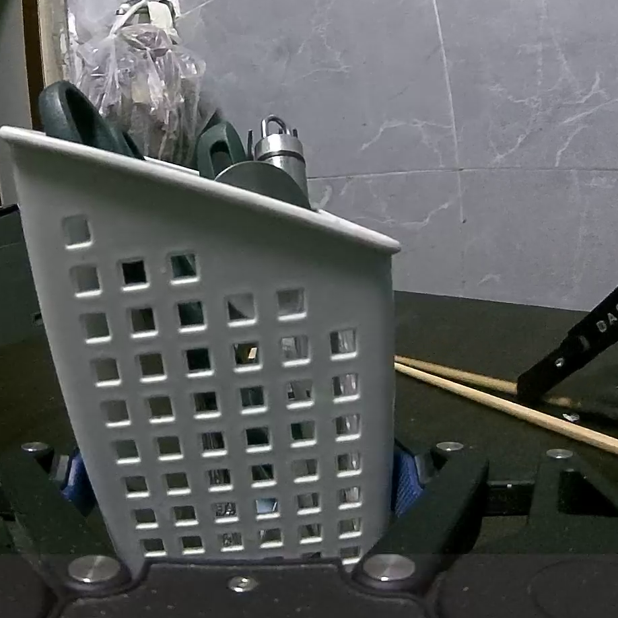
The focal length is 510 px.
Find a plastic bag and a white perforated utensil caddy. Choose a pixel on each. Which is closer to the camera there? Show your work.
Plastic bag: pixel (136, 74), depth ~ 60.8 cm
White perforated utensil caddy: pixel (224, 350), depth ~ 10.1 cm
Depths: 10.1 < 60.8
Closer: white perforated utensil caddy
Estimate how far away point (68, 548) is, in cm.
6.4
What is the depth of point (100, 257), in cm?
9.6
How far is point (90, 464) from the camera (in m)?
0.106
